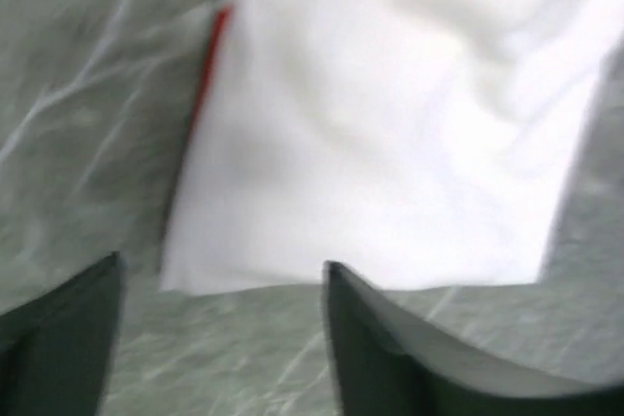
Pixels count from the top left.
(1) aim check on the white fabric at [420, 42], tolerance 5 cm
(Y/N)
Solution: N
(2) How much more forward travel do the fingers need to be level with the white fabric at [420, 42]?
Solution: About 12.8 cm
